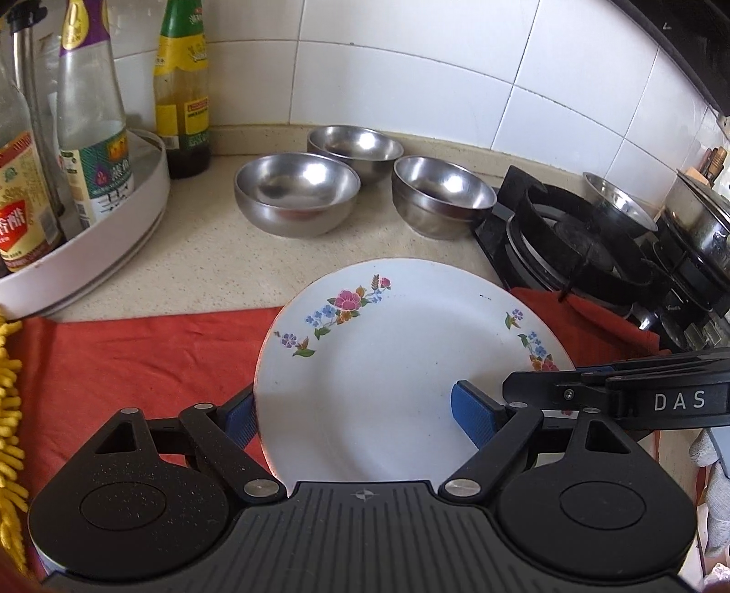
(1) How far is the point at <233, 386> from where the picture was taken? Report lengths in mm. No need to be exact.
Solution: 200 millimetres.
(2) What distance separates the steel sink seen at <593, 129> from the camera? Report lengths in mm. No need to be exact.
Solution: Not found.
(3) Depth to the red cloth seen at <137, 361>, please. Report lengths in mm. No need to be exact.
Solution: 196 millimetres.
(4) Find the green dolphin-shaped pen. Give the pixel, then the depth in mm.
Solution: Not in this picture.
